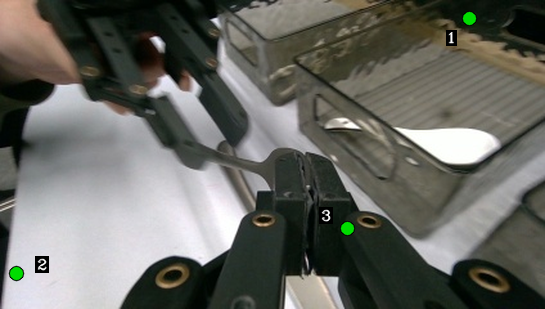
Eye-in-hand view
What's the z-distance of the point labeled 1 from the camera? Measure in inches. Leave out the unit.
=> 13.0
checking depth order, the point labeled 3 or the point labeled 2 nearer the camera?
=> point labeled 3
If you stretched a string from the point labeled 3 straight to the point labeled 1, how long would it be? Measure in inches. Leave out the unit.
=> 15.2
